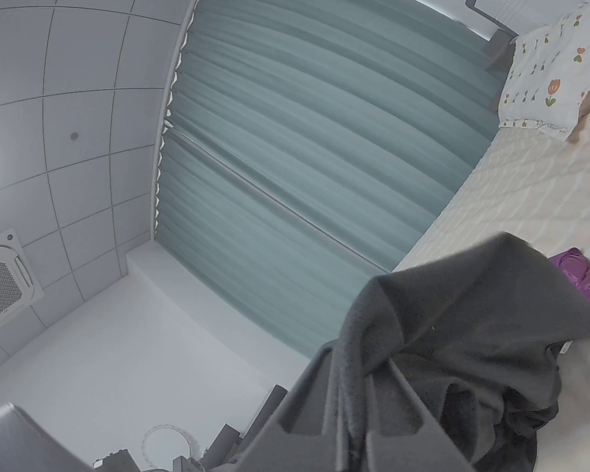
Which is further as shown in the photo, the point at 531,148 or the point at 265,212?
the point at 265,212

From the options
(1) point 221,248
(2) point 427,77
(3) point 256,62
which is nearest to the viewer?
(2) point 427,77

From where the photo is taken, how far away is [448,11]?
33.22 inches

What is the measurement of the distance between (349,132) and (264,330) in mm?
2382

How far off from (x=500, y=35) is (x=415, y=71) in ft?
1.759

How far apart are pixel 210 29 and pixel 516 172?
7.632 feet

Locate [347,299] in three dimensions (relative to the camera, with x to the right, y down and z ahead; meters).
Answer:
(0.452, 0.568, 2.112)

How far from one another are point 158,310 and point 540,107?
12.024 feet

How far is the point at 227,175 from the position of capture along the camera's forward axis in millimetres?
2119

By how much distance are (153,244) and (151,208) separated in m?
0.524

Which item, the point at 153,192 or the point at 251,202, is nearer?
the point at 251,202

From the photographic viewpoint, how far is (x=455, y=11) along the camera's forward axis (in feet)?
2.586

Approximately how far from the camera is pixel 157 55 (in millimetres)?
1690

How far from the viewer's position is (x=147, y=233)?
10.076ft

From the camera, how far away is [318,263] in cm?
208.5

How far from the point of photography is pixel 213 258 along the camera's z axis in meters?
2.736

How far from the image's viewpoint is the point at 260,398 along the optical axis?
251.6cm

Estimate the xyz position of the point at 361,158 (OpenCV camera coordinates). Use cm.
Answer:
(43.3, -51.5, 151.9)

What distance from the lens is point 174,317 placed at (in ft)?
9.319

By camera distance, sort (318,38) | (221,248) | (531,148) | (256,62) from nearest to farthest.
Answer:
(531,148), (318,38), (256,62), (221,248)

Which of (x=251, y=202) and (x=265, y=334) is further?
(x=265, y=334)

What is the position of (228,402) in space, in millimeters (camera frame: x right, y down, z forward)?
(-775, 1792, 2389)

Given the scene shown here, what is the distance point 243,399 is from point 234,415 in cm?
20.4
